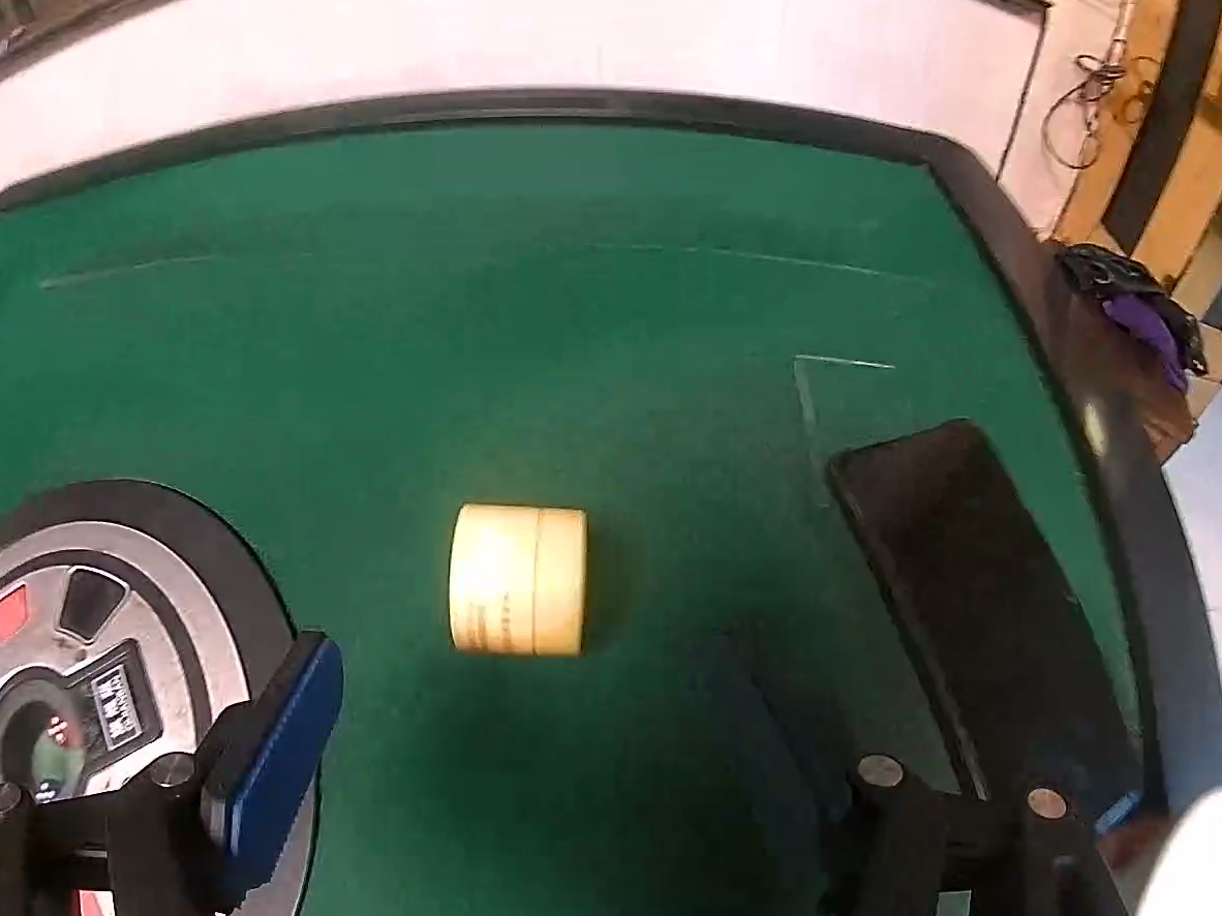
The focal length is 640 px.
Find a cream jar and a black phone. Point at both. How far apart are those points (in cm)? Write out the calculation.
Cream jar: at (518, 580), depth ≈ 14.5 cm
Black phone: at (981, 588), depth ≈ 15.3 cm
Difference in the image plane ≈ 14.0 cm
Depth difference = 15.3 - 14.5 = 0.8 cm
Total distance = √(difference in the image plane² + depth difference²) = √(14.0² + 0.8²) = 14.0 cm
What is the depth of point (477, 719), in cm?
15.7
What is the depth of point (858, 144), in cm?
31.0
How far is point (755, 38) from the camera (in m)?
0.755
